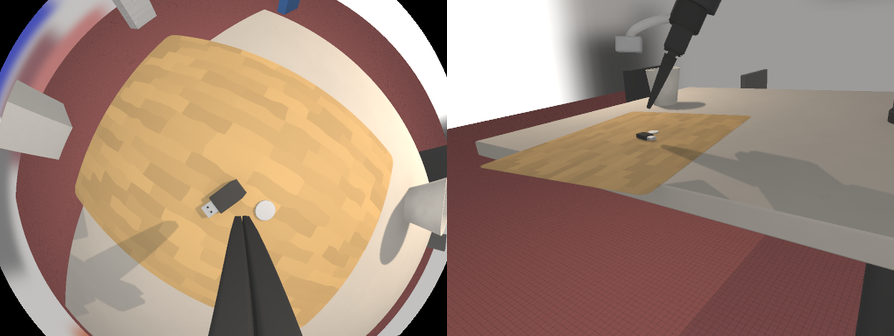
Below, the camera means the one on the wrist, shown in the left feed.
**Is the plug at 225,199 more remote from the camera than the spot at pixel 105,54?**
no

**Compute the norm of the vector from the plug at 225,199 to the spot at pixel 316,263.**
approx. 13.4 cm

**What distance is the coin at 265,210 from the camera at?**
approx. 13.5 cm

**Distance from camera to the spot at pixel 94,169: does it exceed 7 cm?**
yes

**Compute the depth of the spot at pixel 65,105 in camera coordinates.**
approx. 105.6 cm

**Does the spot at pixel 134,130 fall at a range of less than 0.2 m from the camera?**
yes

